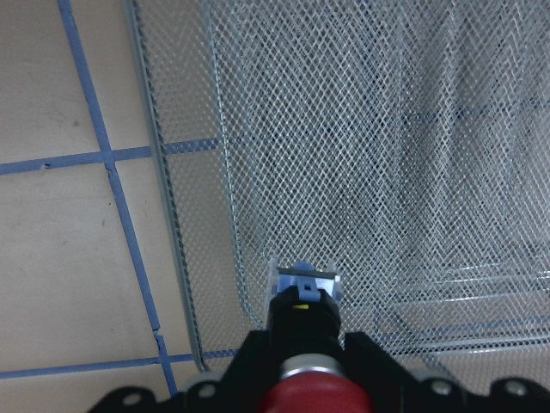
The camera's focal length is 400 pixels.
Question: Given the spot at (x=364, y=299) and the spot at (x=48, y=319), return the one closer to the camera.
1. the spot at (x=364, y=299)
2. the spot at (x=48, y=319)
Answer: 1.

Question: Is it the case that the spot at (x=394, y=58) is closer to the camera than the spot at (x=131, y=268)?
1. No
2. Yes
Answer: 2.

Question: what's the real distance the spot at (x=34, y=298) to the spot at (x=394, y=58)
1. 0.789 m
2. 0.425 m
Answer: 2.

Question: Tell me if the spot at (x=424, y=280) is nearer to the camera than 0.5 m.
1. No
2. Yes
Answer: 2.

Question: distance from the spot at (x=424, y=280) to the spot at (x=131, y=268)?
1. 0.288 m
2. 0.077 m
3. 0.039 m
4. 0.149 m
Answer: 1.

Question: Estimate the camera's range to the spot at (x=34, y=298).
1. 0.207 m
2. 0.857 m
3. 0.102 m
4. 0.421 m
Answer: 4.

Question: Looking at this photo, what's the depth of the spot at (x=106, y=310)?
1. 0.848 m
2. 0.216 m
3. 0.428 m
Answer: 3.

